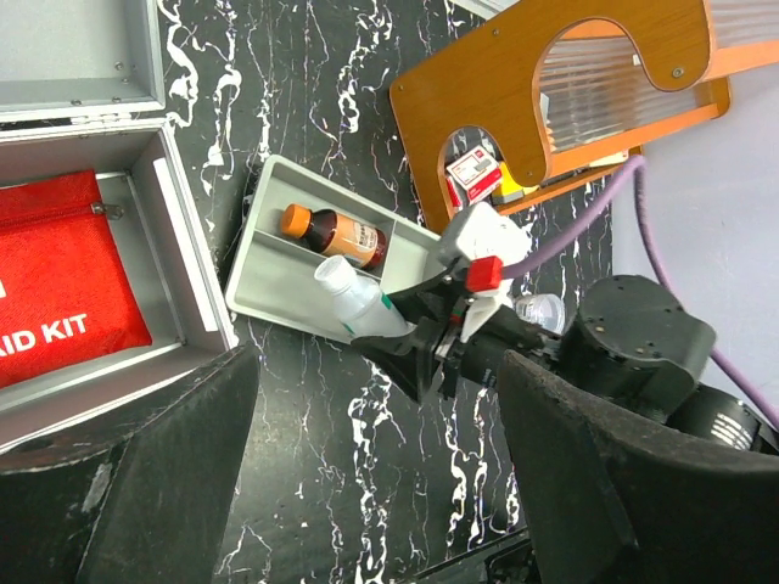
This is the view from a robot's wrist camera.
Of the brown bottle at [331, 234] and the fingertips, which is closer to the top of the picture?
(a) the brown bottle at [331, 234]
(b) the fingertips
a
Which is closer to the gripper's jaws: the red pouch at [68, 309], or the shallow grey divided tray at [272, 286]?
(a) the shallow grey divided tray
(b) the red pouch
b
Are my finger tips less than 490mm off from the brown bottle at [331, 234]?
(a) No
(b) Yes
b
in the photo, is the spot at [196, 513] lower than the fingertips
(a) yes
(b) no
a
